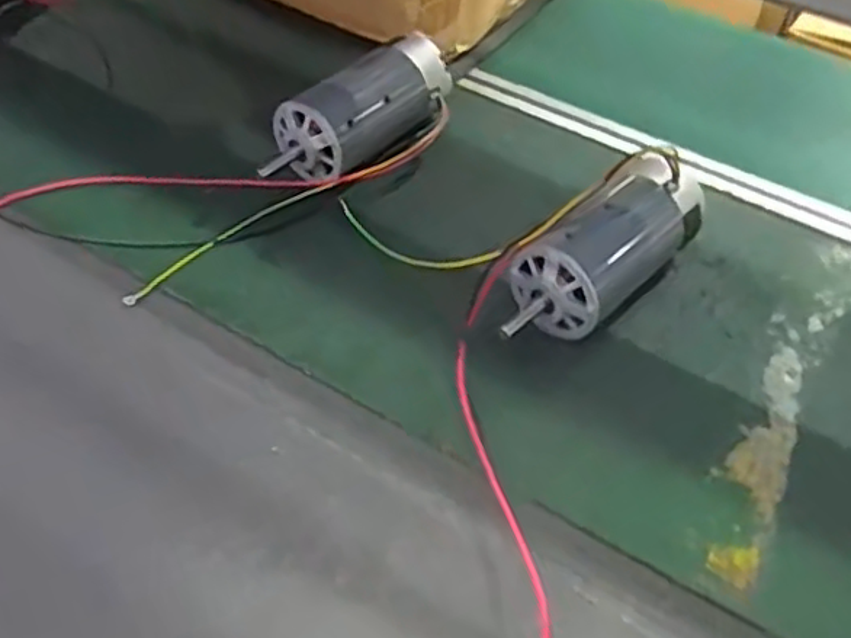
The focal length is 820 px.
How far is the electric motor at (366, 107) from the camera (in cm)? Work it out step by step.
Opposite edges: (259, 173), (446, 64)
Real size ≈ 20.0 cm
Size in pixels = sqrt((446 - 259)^2 + (173 - 64)^2) = 216 px
Depth = focal length * real size / size in pixels = 820 * 20.0 / 216 = 75.9 cm
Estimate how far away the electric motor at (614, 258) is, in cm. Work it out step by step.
Opposite edges: (502, 335), (694, 175)
Real size ≈ 19.8 cm
Size in pixels = sqrt((694 - 502)^2 + (335 - 175)^2) = 250 px
Depth = focal length * real size / size in pixels = 820 * 19.8 / 250 = 64.9 cm
